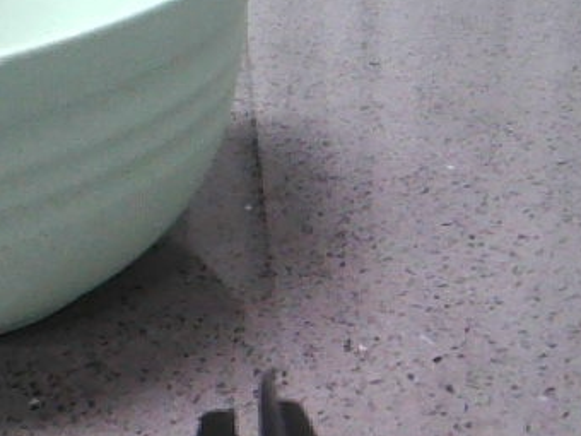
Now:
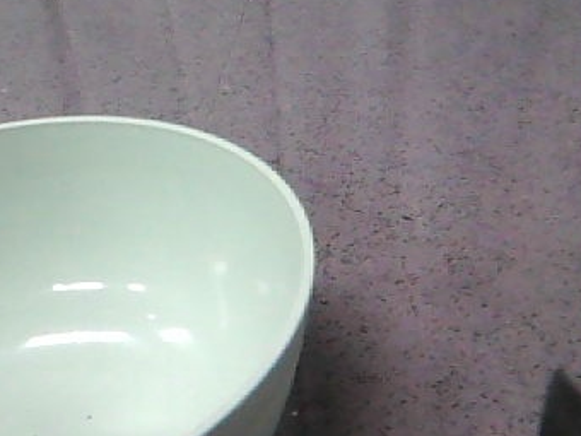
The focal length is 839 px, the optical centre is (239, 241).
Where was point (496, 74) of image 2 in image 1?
out of view
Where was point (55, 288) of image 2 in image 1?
out of view
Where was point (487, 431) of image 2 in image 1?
[460, 209]
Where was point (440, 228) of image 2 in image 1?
[409, 69]
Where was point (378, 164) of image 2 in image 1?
[345, 30]
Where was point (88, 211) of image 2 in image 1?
[22, 7]
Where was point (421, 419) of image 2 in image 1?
[387, 204]
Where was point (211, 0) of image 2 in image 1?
out of view
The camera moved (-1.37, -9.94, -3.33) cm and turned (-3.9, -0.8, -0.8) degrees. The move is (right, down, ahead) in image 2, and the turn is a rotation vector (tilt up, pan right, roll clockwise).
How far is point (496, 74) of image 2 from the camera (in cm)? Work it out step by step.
Same point in image 1: out of view, so can't triangulate
Depth by eye ~ 55.2 cm
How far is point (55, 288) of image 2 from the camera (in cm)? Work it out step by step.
Same point in image 1: out of view, so can't triangulate
Depth by eye ~ 35.8 cm
